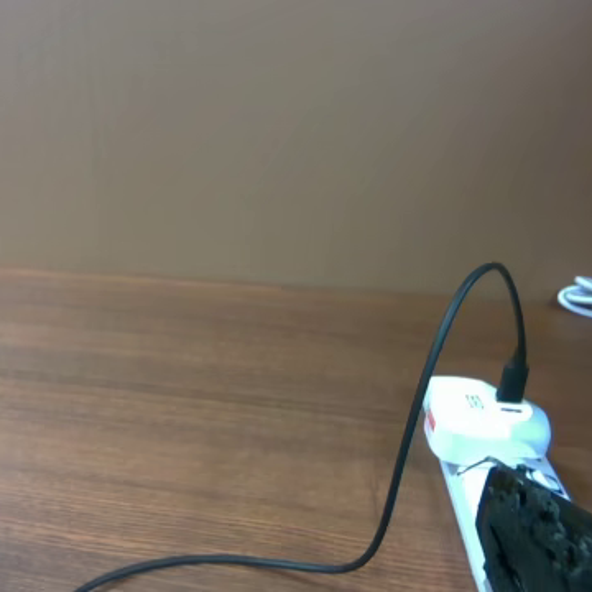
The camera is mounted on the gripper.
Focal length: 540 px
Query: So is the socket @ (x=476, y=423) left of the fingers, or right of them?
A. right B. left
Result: A.
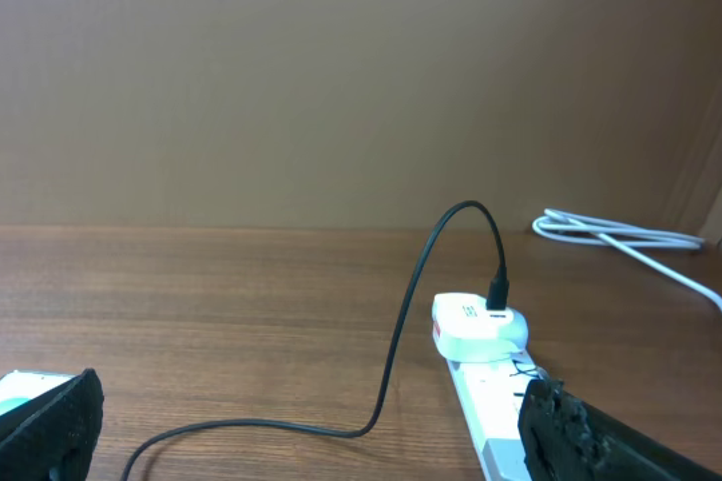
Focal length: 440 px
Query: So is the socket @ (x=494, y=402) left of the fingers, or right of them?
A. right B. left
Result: A.
